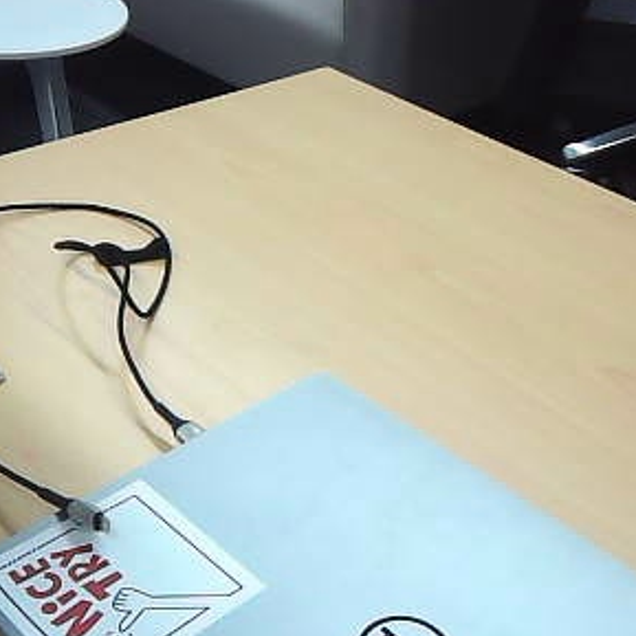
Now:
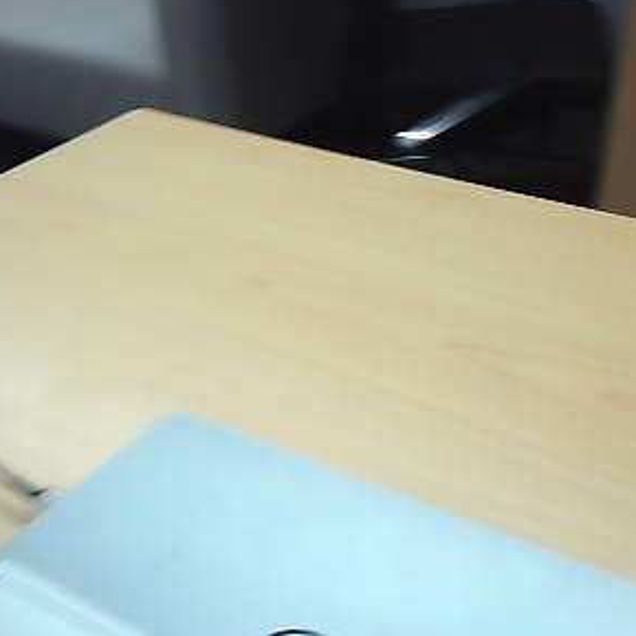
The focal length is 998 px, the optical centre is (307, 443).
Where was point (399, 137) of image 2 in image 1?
[569, 147]
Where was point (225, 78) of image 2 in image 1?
[400, 55]
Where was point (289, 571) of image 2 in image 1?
[416, 557]
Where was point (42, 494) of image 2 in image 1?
[184, 425]
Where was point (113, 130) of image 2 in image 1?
[296, 84]
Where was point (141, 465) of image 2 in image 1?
[285, 420]
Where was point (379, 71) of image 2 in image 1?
[556, 78]
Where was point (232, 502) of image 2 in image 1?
[369, 477]
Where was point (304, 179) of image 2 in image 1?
[483, 171]
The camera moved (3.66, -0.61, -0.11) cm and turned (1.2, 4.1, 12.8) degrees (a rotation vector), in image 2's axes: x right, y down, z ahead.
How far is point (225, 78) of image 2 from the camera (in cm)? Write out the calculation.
In image 1: (400, 55)
Lens distortion: small
Corrected for the turn = (400, 55) rotated by (-1.2, -4.1, -12.8) degrees = (243, 76)
Disparity in x = 243 - 225 = 18 px
Pixels from centre = 243 - 307 = -64 px
Depth = (focal length * move right - pixels from centre * move ahead) / disparity = (998 * 3.66 - (-64) * (-0.11)) / 18 = (3652.68 - 7.04) / 18 = 3645.64 / 18 = 202.5 cm
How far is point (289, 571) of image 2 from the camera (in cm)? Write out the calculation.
In image 1: (416, 557)
Lens distortion: small
Corrected for the turn = (416, 557) rotated by (-1.2, -4.1, -12.8) degrees = (370, 558)
Disparity in x = 370 - 289 = 81 px
Pixels from centre = 370 - 307 = 63 px
Depth = (focal length * move right - pixels from centre * move ahead) / disparity = (998 * 3.66 - 63 * (-0.11)) / 81 = (3652.68 - (-6.93)) / 81 = 3659.61 / 81 = 45.2 cm
